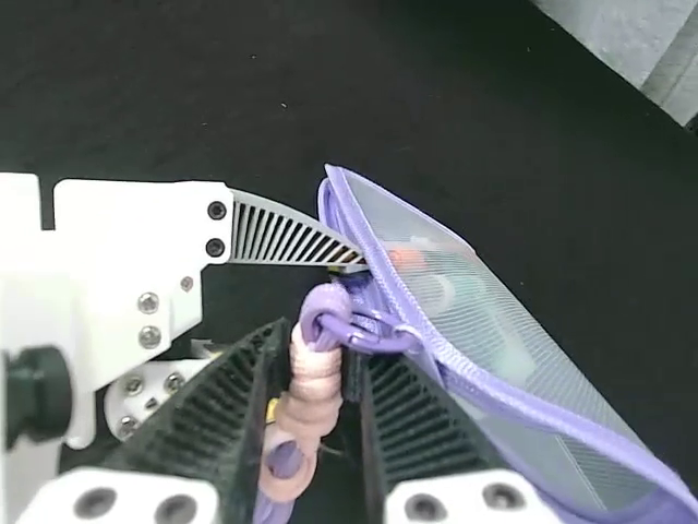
Between point (654, 330) and point (187, 318), the one more in the foreground is point (187, 318).
Comparing point (243, 361) with point (312, 90), the object at greater depth is point (312, 90).
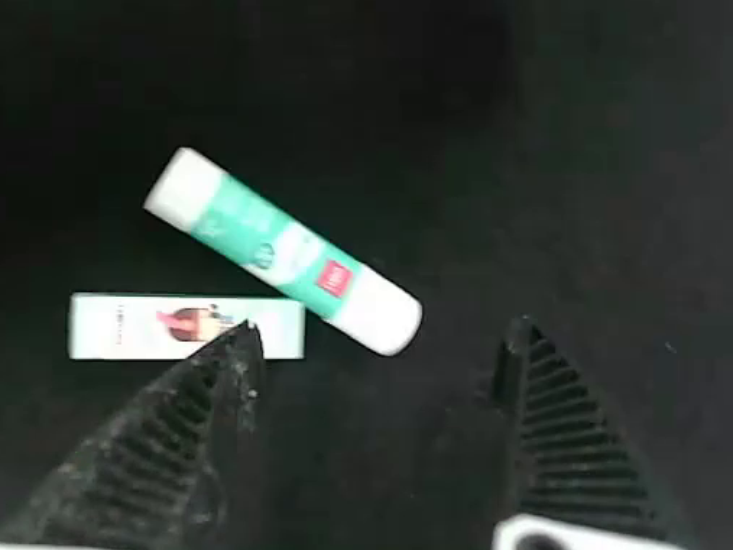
Between point (232, 151) and point (722, 201), the one more in the foreground is point (232, 151).
Comparing point (684, 167) with point (297, 348), the object at greater depth is point (684, 167).
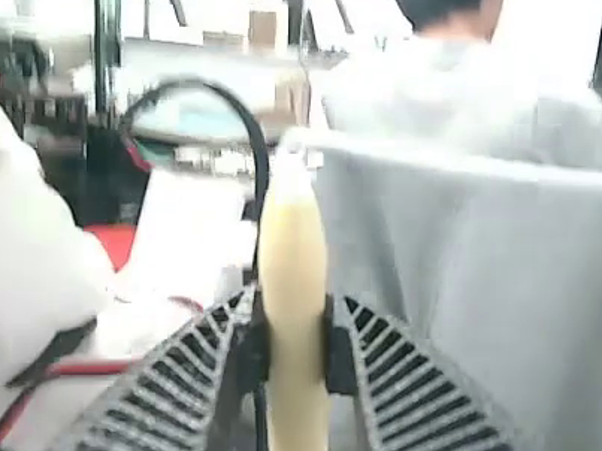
Between point (416, 254) and point (453, 18), the one more in the foreground is point (416, 254).
